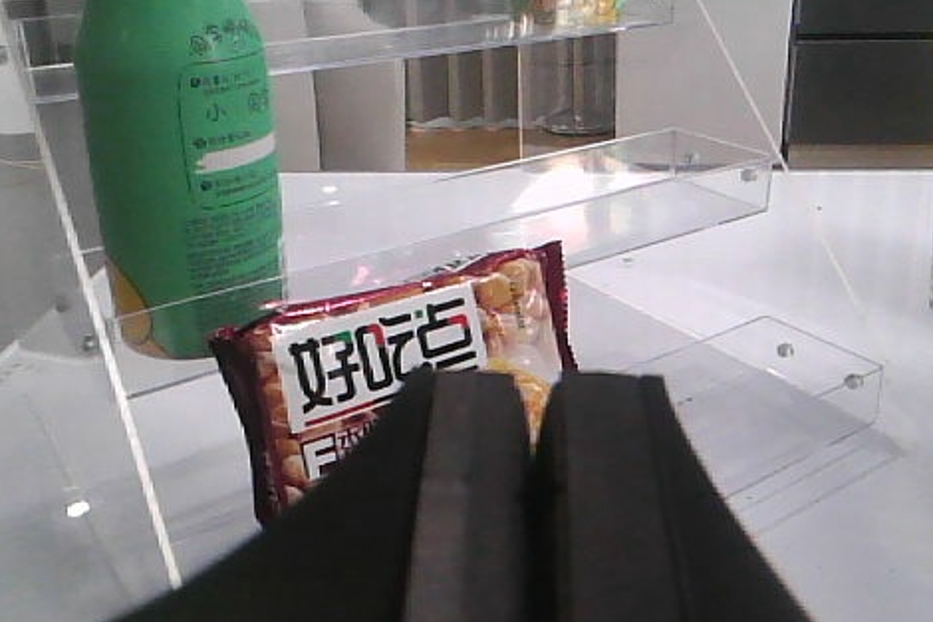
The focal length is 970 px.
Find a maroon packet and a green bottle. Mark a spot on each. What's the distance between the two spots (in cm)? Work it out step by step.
Maroon packet: at (312, 368), depth ~ 33.5 cm
Green bottle: at (171, 60), depth ~ 33.1 cm
Difference across the image ~ 11.5 cm
Depth difference = 33.5 - 33.1 = 0.4 cm
Distance = sqrt(difference across the image**2 + depth difference**2) = sqrt(11.5**2 + 0.4**2) = 11.5 cm
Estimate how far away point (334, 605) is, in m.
0.07
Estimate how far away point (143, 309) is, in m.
0.36
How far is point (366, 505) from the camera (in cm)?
8.3
